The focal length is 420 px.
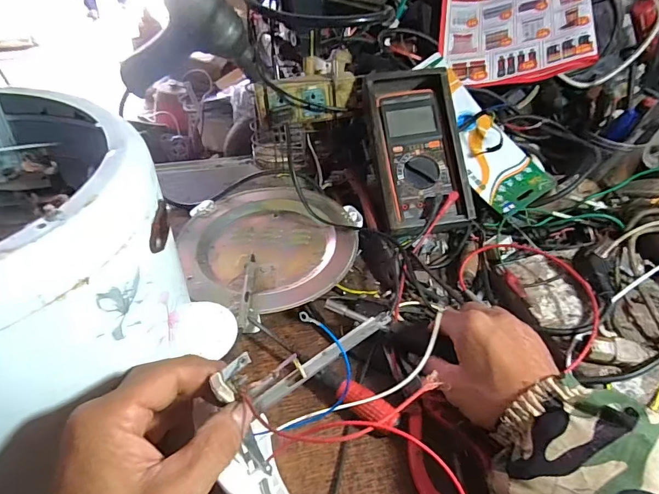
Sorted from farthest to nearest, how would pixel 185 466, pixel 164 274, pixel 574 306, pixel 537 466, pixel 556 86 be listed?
pixel 556 86
pixel 574 306
pixel 164 274
pixel 537 466
pixel 185 466

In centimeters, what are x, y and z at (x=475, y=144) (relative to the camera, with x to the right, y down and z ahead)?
(19.7, -13.8, 56.0)

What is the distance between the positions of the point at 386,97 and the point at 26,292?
1.507ft

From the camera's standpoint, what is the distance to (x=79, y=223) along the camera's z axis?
22.0cm

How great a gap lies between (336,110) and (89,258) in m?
0.408

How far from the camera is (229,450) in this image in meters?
0.223

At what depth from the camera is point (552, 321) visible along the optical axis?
406mm

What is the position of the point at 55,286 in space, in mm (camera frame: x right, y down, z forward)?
(-136, 20, 212)

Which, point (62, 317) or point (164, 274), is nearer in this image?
point (62, 317)

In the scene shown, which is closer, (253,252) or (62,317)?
(62,317)

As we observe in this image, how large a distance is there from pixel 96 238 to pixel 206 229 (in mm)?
289

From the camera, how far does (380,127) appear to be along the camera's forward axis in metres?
0.521

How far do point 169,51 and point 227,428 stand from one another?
446mm

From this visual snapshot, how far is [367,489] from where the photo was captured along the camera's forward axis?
313 mm

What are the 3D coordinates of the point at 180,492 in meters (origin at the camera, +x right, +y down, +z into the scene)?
(-0.071, 0.118, 0.201)

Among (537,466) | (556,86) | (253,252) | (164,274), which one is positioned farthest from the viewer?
(556,86)

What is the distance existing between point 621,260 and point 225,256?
0.442 meters

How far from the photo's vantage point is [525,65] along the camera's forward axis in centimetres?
57.8

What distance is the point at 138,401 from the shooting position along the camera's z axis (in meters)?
0.219

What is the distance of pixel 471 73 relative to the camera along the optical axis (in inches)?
23.98

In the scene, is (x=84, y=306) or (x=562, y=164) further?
(x=562, y=164)

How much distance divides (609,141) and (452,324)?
38.4cm

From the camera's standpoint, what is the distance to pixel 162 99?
2.255 metres
